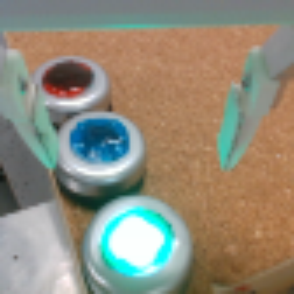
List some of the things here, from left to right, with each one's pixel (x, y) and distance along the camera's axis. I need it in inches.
1. gray metal block: [26, 176]; 60.0 in
2. gray metal block: [36, 257]; 28.1 in
3. red button: [71, 78]; 12.1 in
4. blue button: [99, 141]; 10.4 in
5. lit green button: [138, 243]; 8.6 in

